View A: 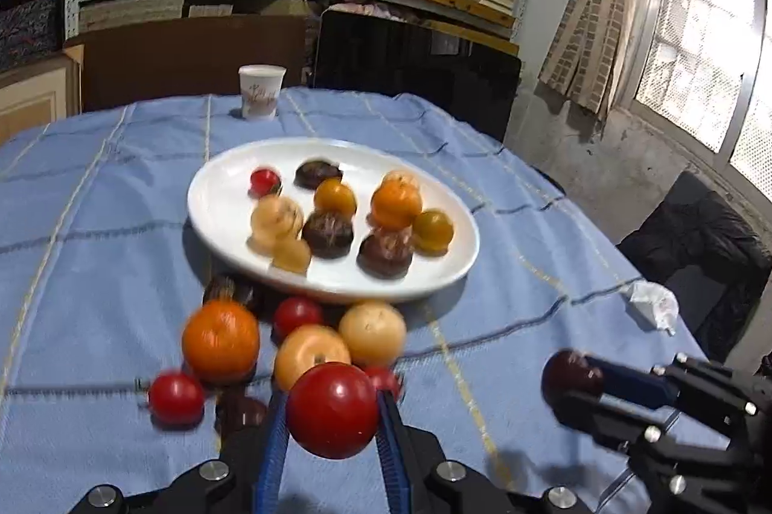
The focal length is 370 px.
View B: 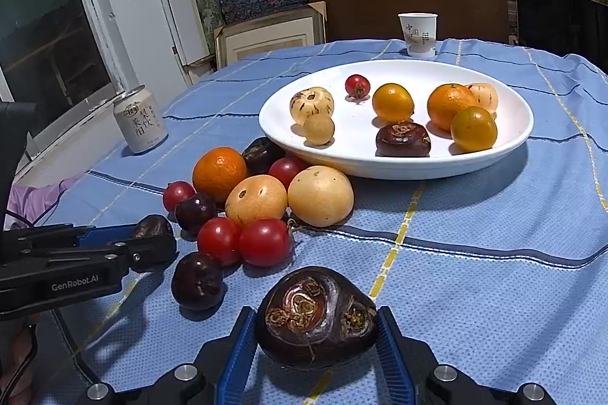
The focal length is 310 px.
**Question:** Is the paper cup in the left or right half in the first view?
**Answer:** left

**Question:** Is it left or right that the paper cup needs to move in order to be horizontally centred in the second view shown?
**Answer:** left

